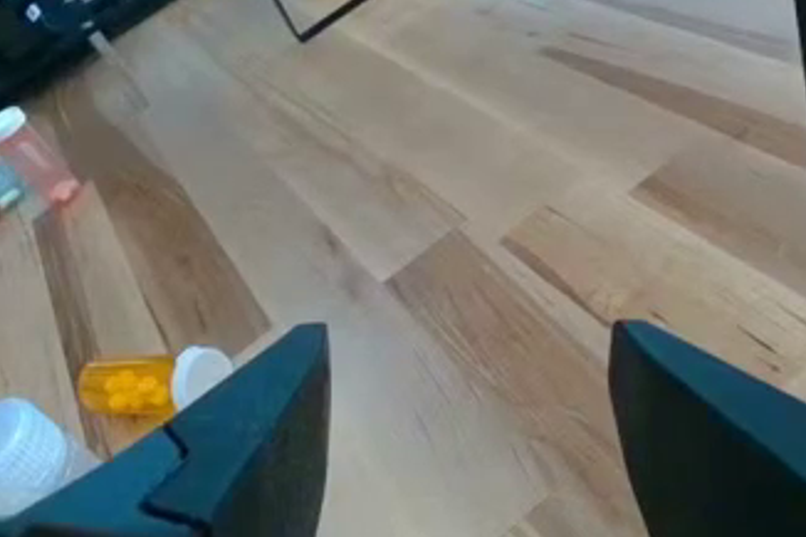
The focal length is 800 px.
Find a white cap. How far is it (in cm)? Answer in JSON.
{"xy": [206, 355], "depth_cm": 29.5}
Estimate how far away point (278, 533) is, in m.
0.078
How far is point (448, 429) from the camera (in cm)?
25.4
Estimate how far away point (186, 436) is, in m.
0.072
